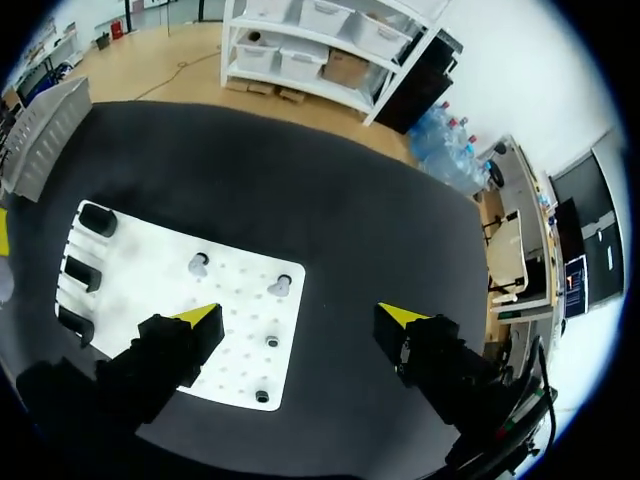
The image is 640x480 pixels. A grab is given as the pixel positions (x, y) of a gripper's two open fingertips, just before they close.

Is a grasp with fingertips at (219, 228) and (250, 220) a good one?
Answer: No

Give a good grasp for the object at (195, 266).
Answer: [[177, 279], [224, 256]]

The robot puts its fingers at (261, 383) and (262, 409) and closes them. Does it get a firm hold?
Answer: Yes

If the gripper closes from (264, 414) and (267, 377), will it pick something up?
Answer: Yes

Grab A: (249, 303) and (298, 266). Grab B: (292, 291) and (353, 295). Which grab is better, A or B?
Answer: A

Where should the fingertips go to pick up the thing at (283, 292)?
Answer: [[266, 273], [288, 304]]

